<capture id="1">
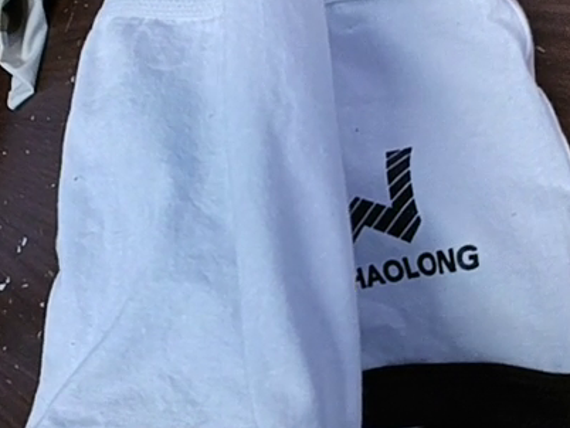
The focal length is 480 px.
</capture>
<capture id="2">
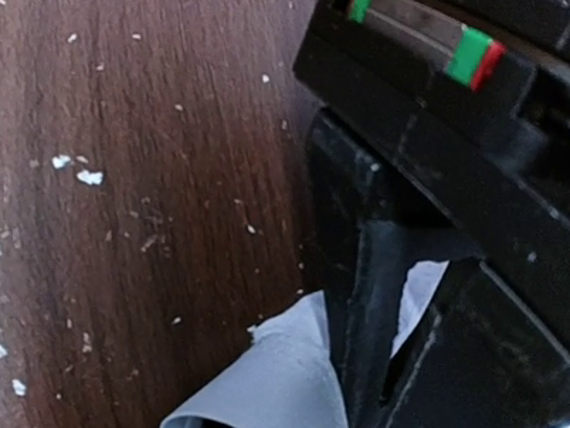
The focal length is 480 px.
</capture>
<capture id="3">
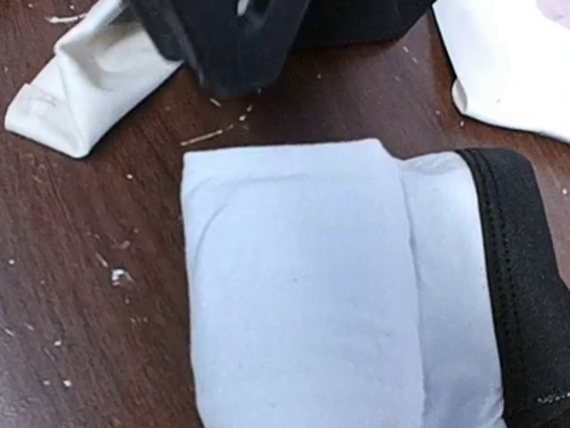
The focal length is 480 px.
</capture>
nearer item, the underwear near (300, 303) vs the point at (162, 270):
the underwear near (300, 303)
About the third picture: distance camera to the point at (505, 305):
10.2 centimetres
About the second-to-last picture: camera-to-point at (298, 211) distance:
12.0 centimetres
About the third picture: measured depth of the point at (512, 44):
18.0 centimetres
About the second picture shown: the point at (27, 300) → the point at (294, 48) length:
9.2 centimetres
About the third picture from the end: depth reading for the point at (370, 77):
14.5 centimetres
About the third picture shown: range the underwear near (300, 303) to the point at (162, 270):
4.1 centimetres
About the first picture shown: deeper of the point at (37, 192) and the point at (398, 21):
the point at (37, 192)
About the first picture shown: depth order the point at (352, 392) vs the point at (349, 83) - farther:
the point at (349, 83)
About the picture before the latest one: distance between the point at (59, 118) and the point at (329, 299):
6.6 centimetres
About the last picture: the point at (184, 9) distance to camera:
7.3 centimetres
